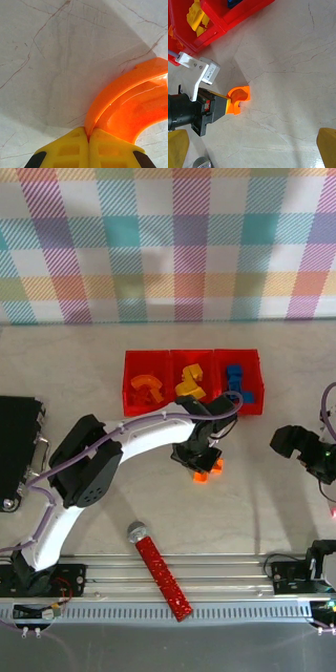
<question>At what distance from the camera does the pale tabletop located at (30,70) appear? Answer in inches. Digits only.</question>
<answer>3.2</answer>
<question>For this image, determine the depth of the spot at (21,162). Answer in inches. Digits only.</question>
<answer>4.4</answer>
<question>Checking: how far is the spot at (20,139) from my camera right now? Answer in inches. Digits only.</question>
<answer>4.0</answer>
